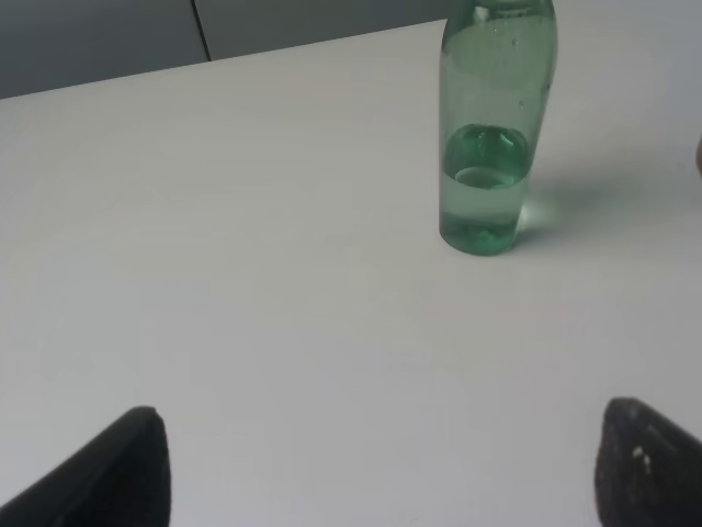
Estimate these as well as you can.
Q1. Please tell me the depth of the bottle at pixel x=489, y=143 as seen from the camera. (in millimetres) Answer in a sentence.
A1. The bottle at pixel x=489, y=143 lies at roughly 402 mm from the camera.

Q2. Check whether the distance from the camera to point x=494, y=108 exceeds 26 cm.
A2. Yep.

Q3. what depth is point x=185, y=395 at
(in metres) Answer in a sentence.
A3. Seen from the camera, point x=185, y=395 lies at a depth of 0.424 m.

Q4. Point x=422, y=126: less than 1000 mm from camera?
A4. Yep.

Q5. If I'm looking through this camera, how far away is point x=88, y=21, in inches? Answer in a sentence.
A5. From where the picture was taken, point x=88, y=21 is about 27.4 in away.

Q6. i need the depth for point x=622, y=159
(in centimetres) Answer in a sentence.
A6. Measured from the camera, point x=622, y=159 is 54.1 cm away.

